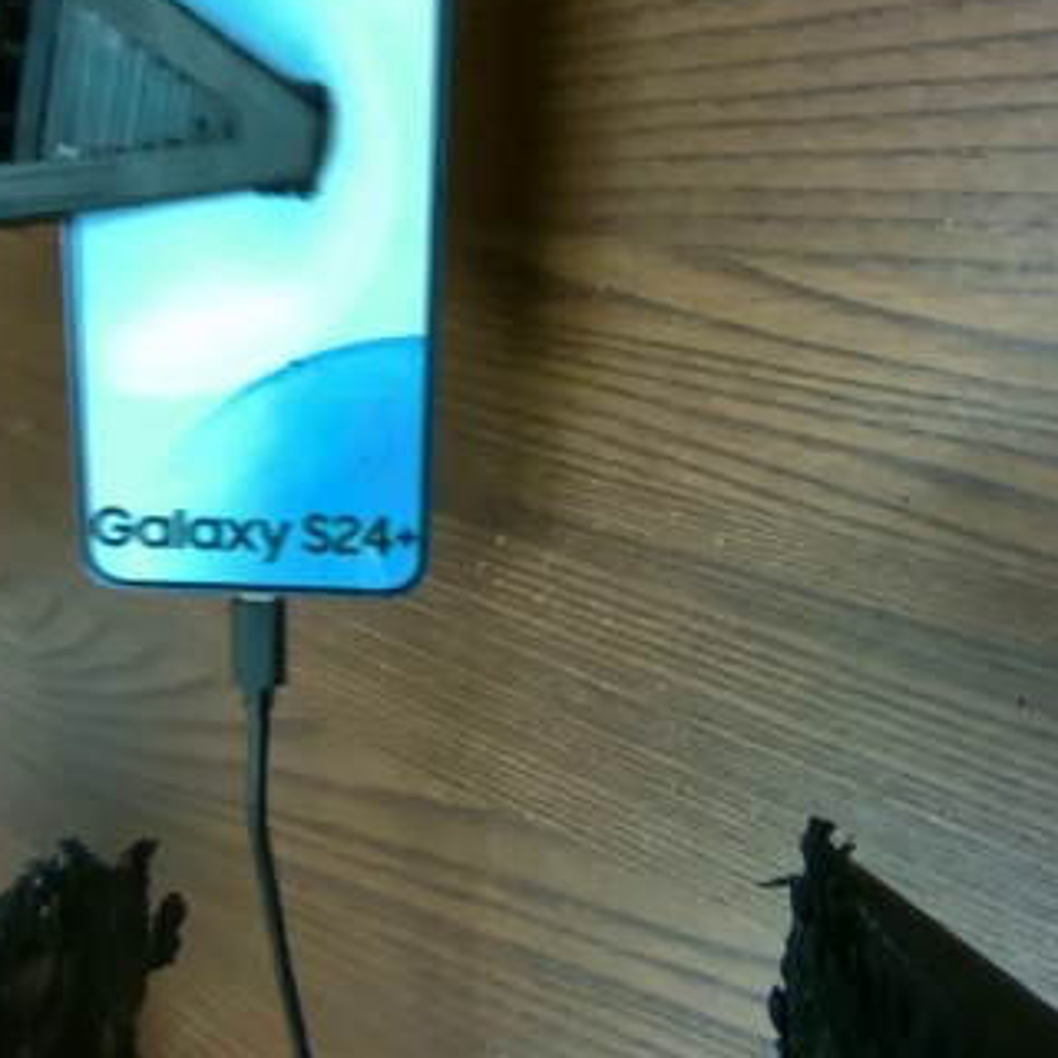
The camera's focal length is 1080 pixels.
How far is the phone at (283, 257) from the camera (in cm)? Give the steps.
Actual size ≈ 7.5 cm
Opposite edges: (64, 249), (437, 264)
Apparent size = √((437 - 64)² + (264 - 249)²) = 373 px
Distance from the camera = focal length × actual size / apparent size = 1080 × 7.5 / 373 = 21.7 cm
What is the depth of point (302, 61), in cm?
19.9
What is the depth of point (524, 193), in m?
0.29
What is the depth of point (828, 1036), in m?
0.09
